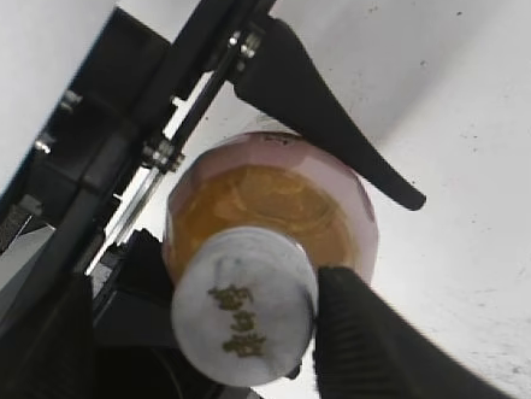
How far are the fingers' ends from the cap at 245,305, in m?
It measures 0.008 meters.
